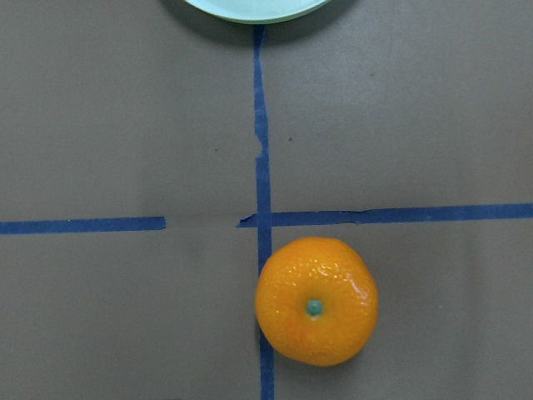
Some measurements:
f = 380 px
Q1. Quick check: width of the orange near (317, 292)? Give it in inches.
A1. Looks like 2.7 inches.

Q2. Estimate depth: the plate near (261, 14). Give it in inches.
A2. I'd say 10.9 inches.

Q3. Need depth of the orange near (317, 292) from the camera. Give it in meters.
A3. 0.212 meters.

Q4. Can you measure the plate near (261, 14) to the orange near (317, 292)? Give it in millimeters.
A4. roughly 198 millimeters

